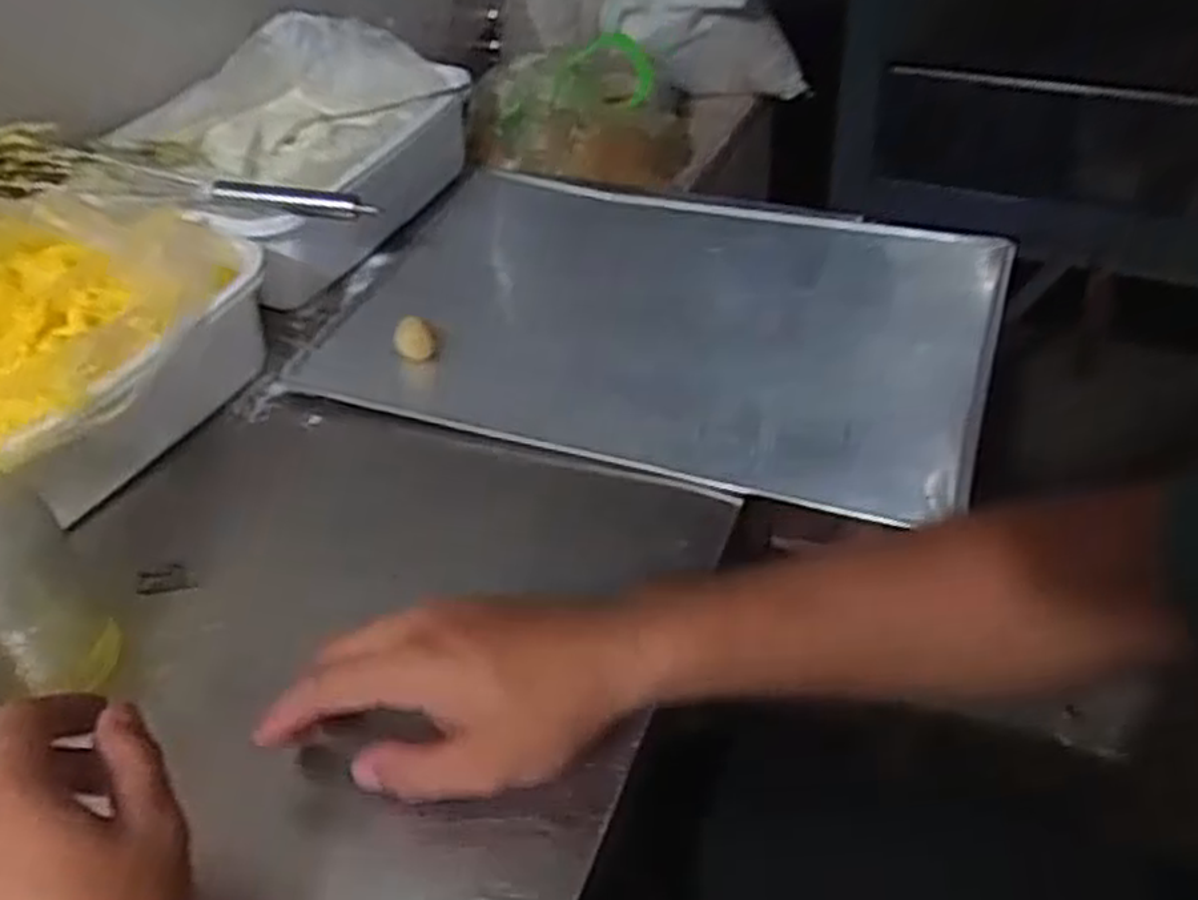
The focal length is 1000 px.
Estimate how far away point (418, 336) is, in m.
0.676
